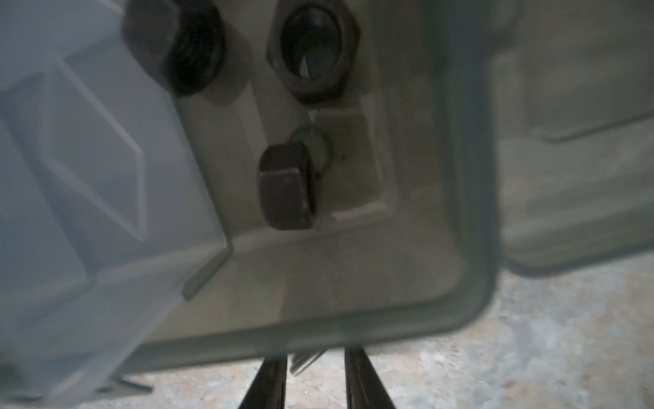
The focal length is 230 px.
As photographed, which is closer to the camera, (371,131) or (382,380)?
(371,131)

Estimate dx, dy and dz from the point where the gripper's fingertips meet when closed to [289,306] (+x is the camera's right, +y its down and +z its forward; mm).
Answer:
(-10, -17, 1)

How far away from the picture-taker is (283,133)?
2.92 inches

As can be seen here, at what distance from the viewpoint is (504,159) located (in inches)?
2.75

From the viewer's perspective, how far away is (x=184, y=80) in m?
0.061

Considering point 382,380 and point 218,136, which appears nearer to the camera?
point 218,136

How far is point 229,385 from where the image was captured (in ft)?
0.373

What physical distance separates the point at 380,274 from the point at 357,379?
33mm

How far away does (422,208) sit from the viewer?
7.7 cm

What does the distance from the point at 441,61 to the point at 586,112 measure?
4.2 centimetres

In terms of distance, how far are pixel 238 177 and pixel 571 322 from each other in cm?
12.9

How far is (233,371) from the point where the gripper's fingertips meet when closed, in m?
0.045

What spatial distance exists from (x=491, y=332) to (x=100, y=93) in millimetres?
162

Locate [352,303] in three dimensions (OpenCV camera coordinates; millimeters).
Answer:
(14, 31, 92)

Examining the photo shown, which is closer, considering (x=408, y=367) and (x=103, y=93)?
(x=103, y=93)

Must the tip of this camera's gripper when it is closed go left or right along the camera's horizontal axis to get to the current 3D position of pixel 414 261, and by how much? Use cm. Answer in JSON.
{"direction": "right", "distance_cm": 3.7}

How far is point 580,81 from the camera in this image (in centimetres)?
6.2

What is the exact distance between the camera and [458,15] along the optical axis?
0.060m

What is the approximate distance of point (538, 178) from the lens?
0.070 m

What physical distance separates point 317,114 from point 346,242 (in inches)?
1.65

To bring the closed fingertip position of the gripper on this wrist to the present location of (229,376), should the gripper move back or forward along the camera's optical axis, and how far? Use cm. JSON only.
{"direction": "forward", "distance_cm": 1.7}

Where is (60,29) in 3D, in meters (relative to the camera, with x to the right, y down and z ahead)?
(-0.079, -0.056, 0.072)

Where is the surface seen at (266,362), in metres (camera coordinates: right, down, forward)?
(-0.016, 0.044, 0.075)

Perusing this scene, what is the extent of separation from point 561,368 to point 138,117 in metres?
0.179

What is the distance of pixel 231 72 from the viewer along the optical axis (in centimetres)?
7.0
